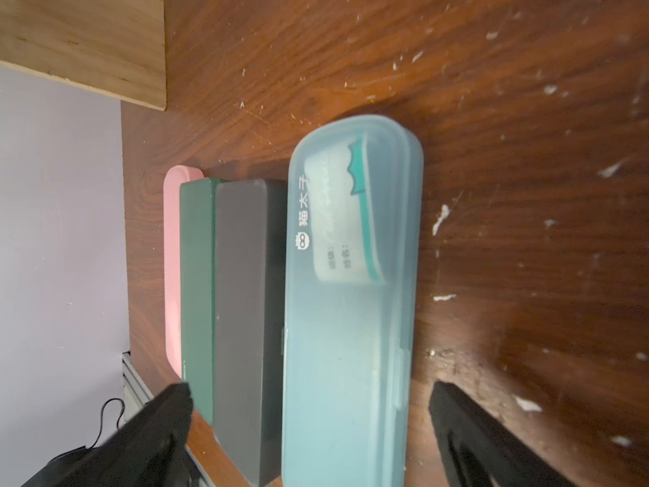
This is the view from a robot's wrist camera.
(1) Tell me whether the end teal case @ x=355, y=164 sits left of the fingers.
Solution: no
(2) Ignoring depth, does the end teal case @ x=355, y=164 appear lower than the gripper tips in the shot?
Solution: no
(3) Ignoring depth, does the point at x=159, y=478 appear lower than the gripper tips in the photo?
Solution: yes
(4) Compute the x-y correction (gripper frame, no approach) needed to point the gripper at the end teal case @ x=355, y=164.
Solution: 0.021m right, then 0.062m up
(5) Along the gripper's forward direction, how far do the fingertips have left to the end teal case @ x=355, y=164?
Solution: ~0.069m
